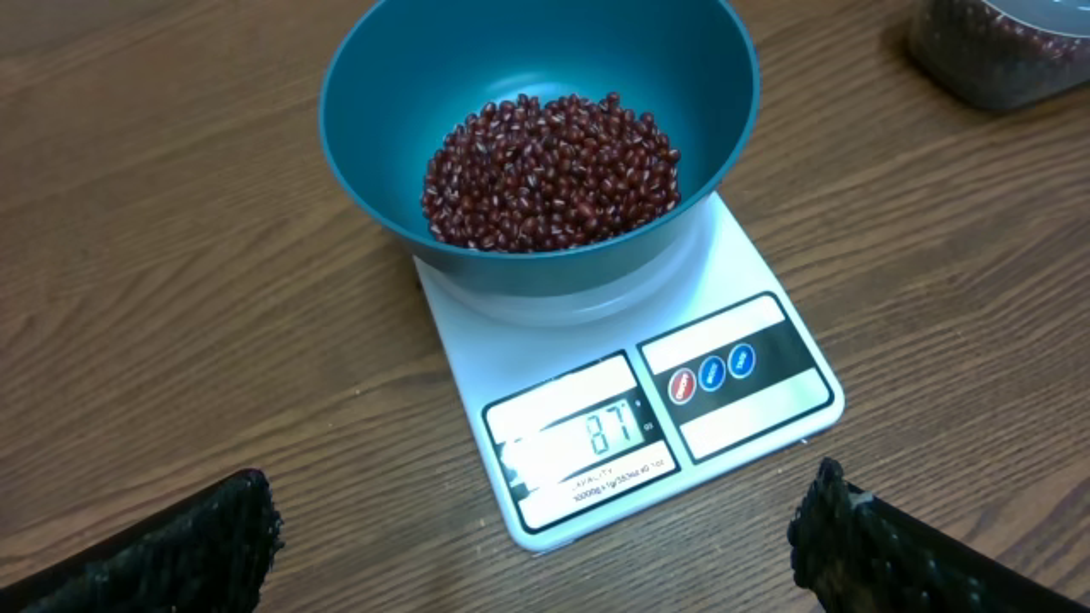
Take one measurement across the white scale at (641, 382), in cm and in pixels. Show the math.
True size ≈ 15.0 cm
Opposite edges: (467, 411), (785, 292)
Apparent size = √((785 − 467)² + (411 − 292)²) = 340 px
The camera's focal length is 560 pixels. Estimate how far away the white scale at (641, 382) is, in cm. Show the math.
Distance from the camera = focal length × true size / apparent size = 560 × 15.0 / 340 = 24.7 cm
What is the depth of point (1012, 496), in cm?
22.2
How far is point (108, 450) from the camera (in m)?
0.26
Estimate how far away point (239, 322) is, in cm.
28.9
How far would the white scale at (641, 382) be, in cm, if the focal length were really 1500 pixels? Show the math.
Distance from the camera = focal length × true size / apparent size = 1500 × 15.0 / 340 = 66.2 cm
